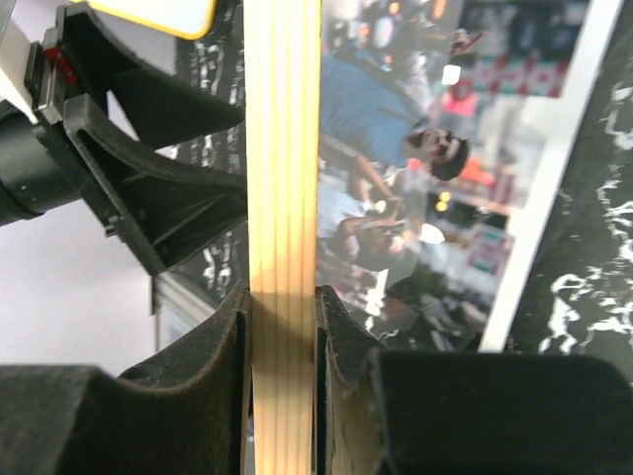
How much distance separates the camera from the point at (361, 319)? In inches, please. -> 17.8 inches.
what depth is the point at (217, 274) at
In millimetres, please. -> 643 millimetres.
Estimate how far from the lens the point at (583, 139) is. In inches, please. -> 11.7 inches.
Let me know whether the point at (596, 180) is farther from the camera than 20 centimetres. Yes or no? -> Yes.
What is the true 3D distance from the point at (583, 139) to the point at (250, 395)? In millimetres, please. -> 290 millimetres.
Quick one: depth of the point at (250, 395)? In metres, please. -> 0.126 metres.
